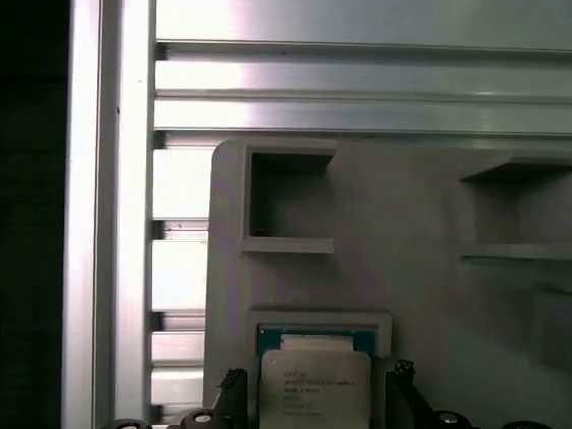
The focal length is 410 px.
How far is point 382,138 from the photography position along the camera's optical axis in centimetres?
18.3

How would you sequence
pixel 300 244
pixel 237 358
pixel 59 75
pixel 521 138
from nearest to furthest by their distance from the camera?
pixel 300 244 < pixel 237 358 < pixel 521 138 < pixel 59 75

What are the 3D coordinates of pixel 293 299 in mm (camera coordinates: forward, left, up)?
(171, -3, -36)

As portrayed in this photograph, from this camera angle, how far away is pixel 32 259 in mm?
967

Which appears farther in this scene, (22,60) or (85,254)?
(22,60)

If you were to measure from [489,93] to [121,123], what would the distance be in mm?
168

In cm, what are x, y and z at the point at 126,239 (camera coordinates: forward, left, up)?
(17.6, 6.9, -1.1)

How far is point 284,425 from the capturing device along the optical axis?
0.151m

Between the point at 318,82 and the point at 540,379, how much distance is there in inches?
6.46

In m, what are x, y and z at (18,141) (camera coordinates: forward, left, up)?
(0.975, 0.640, 0.175)

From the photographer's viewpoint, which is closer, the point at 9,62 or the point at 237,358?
the point at 237,358

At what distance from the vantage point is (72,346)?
172 millimetres

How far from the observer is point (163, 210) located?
17.8cm

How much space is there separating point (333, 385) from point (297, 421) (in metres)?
0.019

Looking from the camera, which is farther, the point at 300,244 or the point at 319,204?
the point at 319,204

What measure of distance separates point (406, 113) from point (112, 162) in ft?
0.435

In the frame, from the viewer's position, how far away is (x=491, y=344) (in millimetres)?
172

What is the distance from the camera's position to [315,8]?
0.186 m

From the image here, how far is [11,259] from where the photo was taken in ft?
3.177

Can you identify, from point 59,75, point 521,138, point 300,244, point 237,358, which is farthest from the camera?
point 59,75

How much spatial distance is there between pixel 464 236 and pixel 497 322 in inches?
1.58

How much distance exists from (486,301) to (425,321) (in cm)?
2.8

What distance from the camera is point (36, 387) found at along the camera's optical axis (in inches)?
37.57
